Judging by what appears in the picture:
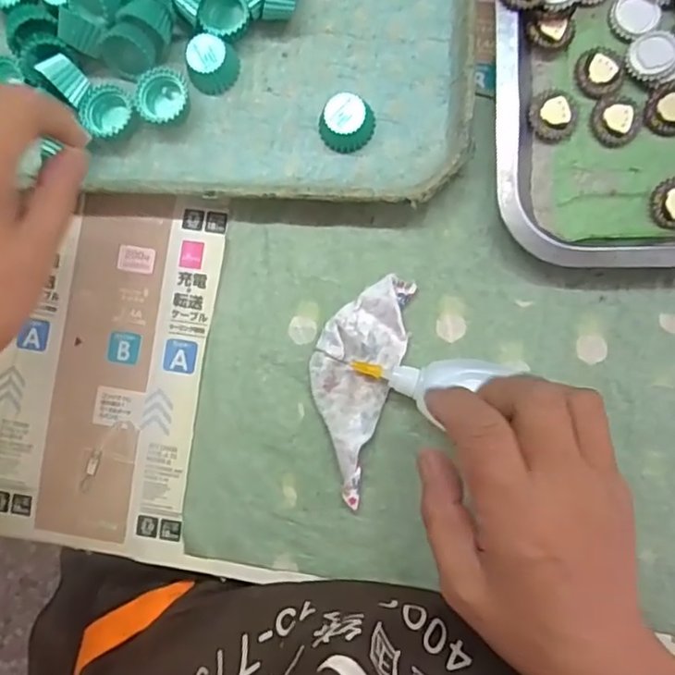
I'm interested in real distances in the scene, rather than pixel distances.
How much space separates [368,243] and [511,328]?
0.323 feet

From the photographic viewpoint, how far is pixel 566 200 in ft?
1.173

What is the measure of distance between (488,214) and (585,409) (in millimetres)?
143

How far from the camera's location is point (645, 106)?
35.1 cm

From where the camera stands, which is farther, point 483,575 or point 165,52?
point 165,52

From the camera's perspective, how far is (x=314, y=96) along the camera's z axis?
0.370m

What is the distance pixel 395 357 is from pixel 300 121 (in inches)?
5.99

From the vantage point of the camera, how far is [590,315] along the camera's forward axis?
0.358 meters

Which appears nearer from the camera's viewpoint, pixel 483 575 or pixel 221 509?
pixel 483 575

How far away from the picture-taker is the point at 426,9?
366 mm

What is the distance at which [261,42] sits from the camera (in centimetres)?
37.5

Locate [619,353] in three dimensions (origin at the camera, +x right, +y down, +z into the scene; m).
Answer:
(0.162, 0.009, 0.356)

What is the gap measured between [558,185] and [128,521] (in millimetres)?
326

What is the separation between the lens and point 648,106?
13.82 inches

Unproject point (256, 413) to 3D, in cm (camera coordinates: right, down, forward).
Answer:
(-4.9, 4.6, 37.2)

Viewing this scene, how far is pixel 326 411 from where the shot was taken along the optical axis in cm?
36.4

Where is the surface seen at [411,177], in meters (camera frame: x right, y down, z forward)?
(0.043, -0.093, 0.359)

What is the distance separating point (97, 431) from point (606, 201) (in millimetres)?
332

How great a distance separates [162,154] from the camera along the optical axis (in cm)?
37.8

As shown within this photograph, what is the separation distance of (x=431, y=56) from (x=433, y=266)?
124 mm
